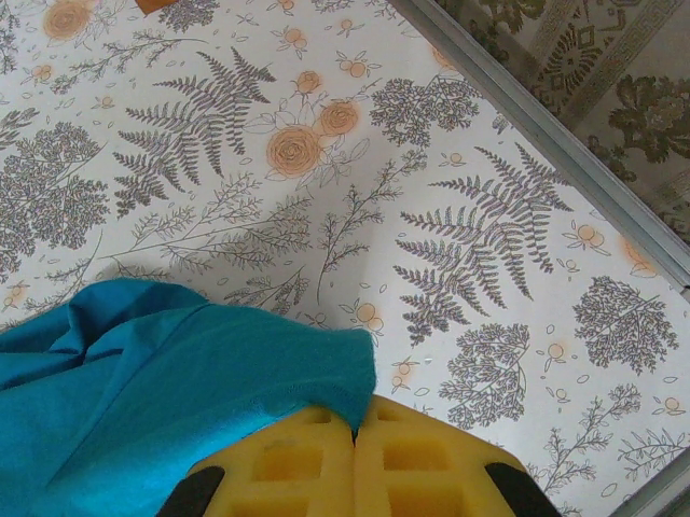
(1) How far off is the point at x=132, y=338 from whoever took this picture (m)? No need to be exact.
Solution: Around 0.25 m
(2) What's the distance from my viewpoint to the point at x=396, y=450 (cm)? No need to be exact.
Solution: Around 7 cm
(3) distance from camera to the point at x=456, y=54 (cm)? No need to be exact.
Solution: Around 31 cm
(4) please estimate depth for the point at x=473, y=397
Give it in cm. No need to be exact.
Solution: Around 26 cm
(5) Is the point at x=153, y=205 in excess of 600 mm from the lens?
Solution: No
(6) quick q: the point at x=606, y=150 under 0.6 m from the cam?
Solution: Yes
